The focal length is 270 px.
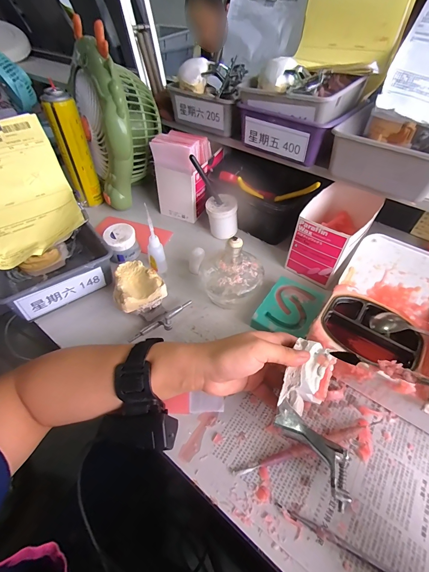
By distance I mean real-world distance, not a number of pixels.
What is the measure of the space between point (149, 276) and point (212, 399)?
0.18 metres

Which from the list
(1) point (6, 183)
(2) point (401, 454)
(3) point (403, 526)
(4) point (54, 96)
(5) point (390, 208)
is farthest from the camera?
(5) point (390, 208)

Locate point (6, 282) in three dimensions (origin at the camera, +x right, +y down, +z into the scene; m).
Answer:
(-0.329, -0.006, 0.435)

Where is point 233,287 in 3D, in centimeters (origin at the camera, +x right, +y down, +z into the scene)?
(2.6, 0.2, 37.1)

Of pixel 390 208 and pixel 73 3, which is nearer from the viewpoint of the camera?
pixel 390 208

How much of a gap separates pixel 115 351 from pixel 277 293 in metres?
0.24

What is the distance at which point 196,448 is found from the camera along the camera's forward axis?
291 millimetres

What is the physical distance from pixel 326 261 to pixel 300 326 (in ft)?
0.38

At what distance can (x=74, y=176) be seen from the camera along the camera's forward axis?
0.56 meters

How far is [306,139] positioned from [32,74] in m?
1.10

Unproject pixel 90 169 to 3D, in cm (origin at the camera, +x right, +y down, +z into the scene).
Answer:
(-25.1, -23.7, 55.8)

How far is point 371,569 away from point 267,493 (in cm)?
9.8

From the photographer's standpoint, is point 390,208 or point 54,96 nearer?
point 54,96

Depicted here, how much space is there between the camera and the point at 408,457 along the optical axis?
0.29 meters

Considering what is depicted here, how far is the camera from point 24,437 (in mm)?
278

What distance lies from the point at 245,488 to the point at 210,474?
35mm

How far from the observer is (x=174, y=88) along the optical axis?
52.5cm

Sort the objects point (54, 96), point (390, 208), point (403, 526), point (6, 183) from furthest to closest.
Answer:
point (390, 208) > point (54, 96) > point (6, 183) > point (403, 526)

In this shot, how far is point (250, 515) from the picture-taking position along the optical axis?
256 mm

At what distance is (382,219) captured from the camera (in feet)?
1.90

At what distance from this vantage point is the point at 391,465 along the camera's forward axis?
286 mm

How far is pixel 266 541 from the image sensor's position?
245mm

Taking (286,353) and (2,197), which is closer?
(286,353)
